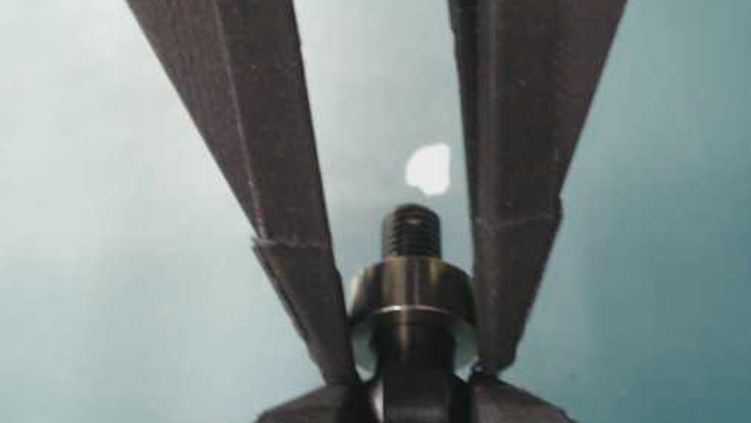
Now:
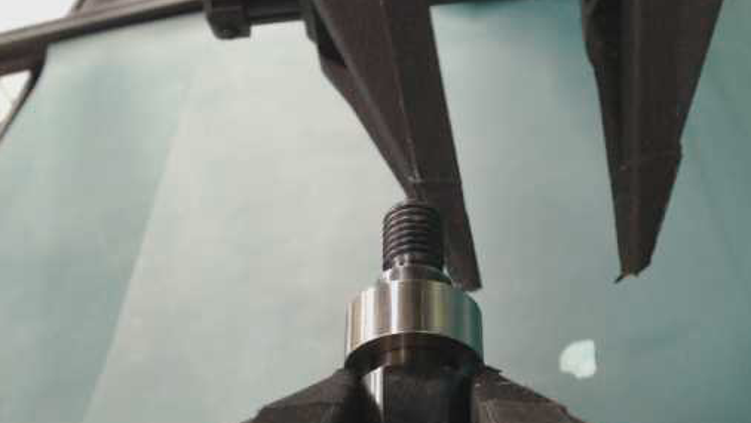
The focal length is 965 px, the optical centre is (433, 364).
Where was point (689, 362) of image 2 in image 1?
hidden
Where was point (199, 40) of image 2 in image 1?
out of view
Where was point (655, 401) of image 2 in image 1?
hidden
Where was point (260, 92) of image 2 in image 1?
out of view
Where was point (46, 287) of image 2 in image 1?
out of view
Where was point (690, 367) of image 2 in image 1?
hidden
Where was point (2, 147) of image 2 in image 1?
out of view
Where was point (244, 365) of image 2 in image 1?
[14, 171]
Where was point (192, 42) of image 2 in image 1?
out of view
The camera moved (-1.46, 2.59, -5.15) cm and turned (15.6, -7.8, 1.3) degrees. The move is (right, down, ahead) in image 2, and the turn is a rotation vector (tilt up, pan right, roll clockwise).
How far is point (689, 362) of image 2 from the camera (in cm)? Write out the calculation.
Same point in image 1: hidden, so can't triangulate
Depth by eye ≈ 30.9 cm
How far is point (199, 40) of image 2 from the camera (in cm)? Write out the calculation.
Same point in image 1: out of view, so can't triangulate
Depth by eye ≈ 58.0 cm
